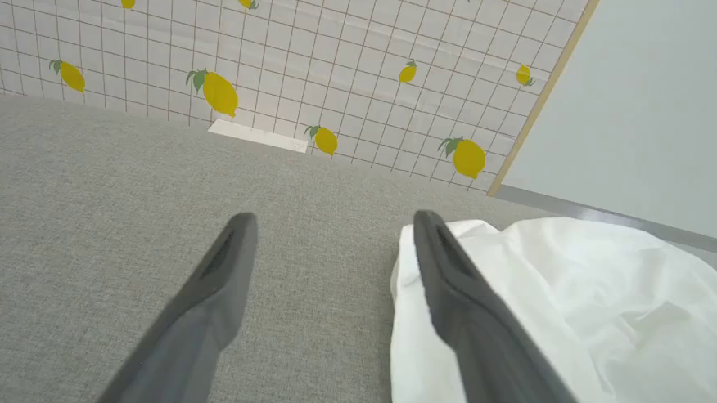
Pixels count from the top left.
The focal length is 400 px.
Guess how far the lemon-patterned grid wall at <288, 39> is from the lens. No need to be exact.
81 centimeters
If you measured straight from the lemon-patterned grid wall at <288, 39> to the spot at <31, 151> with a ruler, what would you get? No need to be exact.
61 centimeters
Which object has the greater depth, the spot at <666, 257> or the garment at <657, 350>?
The spot at <666, 257>
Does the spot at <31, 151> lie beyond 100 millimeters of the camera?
Yes
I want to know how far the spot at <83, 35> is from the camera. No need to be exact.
79 centimeters
